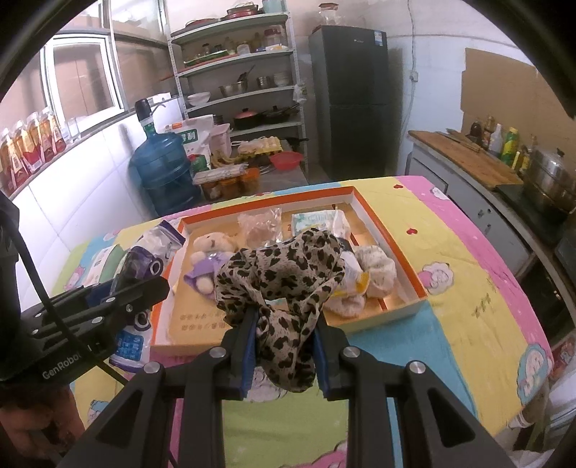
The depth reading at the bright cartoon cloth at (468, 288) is 215 mm.
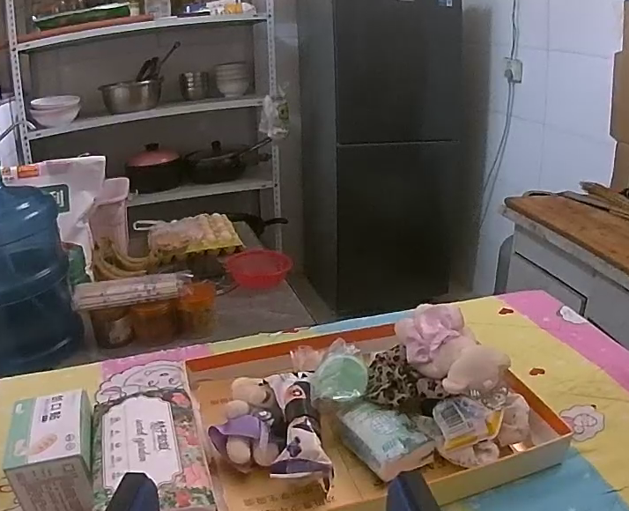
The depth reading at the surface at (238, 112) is 2386 mm.
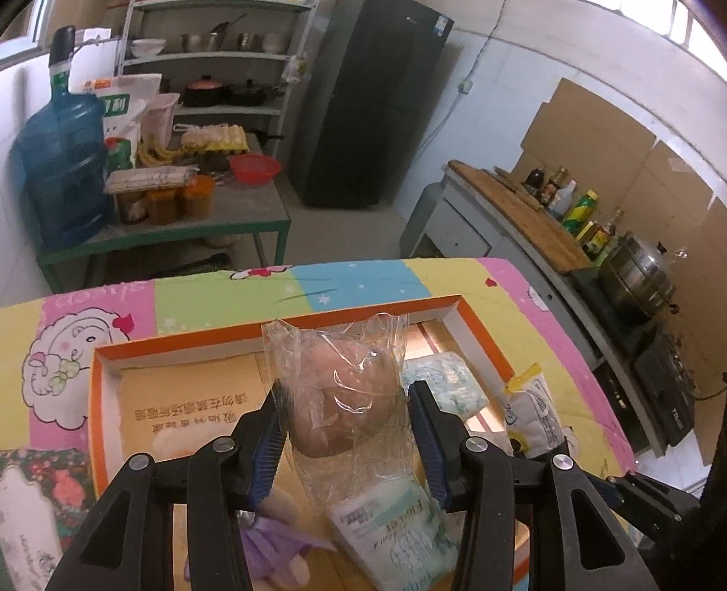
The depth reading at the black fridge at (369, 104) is 1478 mm.
